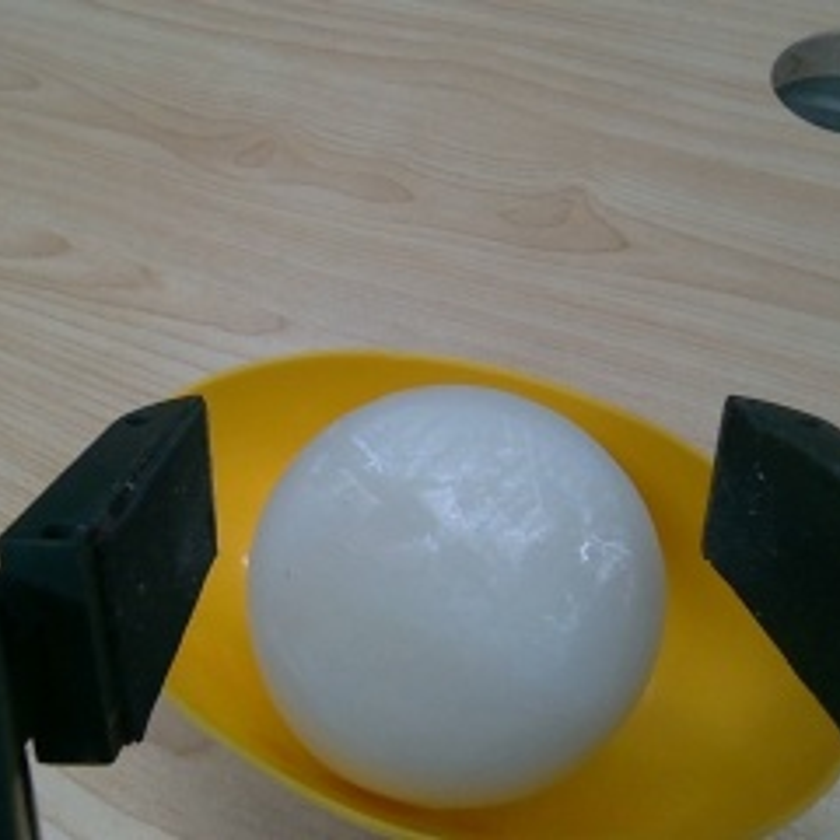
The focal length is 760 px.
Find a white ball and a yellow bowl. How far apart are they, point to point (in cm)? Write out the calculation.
White ball: at (456, 551), depth ≈ 11.3 cm
Yellow bowl: at (726, 754), depth ≈ 11.5 cm
Difference in the image plane ≈ 5.2 cm
Depth difference = 11.5 - 11.3 = 0.2 cm
Straight-line distance = √(difference in the image plane² + depth difference²) = √(5.2² + 0.2²) = 5.2 cm
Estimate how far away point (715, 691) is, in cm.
12.4
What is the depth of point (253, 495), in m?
0.153
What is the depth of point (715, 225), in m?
0.220
